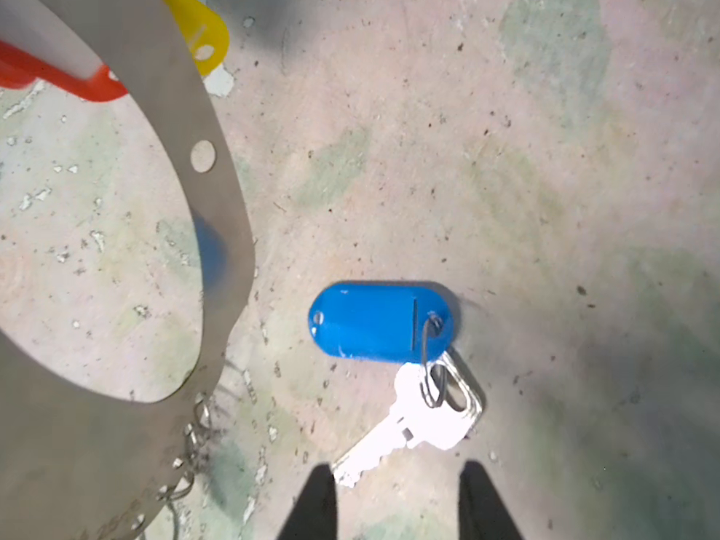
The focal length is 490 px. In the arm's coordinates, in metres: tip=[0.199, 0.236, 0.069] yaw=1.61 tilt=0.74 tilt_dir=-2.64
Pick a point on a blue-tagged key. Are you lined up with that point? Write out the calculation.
Blue-tagged key: at (390, 333)
Where the gripper would land if lowered straight down: (385, 488)
Gap right in the picture: about -0.017 m
Gap up in the picture: about 0.024 m
Picture right, in the arm's axes = (cos(yaw), sin(yaw)) = (cos(1.61), sin(1.61)) = (-0.039, 0.999)
Picture up, in the arm's axes = (-sin(yaw), cos(yaw)) = (-0.999, -0.039)
Move = gap right * picture right + gap up * picture up = -0.017 * (-0.039, 0.999) + 0.024 * (-0.999, -0.039) = (-0.023, -0.018) m
Target = tip + move = (0.199, 0.236) + (-0.023, -0.018) = (0.176, 0.218) m
Distance to move = sqrt((-0.023)^2 + (-0.018)^2) = 0.029 m
Lined up (within 0.02 m)? 0.029 >= 0.02, so no
